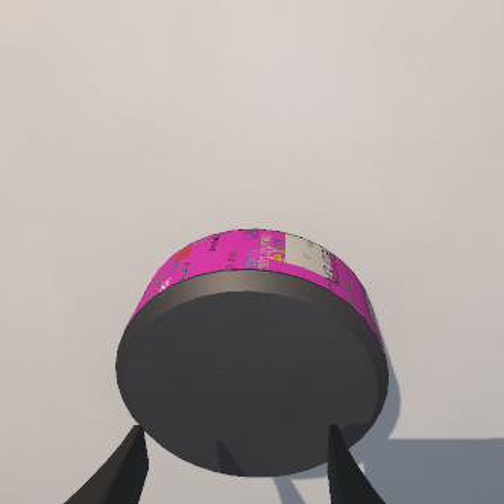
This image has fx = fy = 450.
- up/down in my cam frame to face the point at column 284, row 41
- Up
- Is the point at column 12, row 383 sitting left or right of the fingertips?
- Left
- How far would the fingers have to move in a straight line to touch the can?
- 1.1 inches
- Say the depth of the point at column 284, row 41.
- 4.7 inches
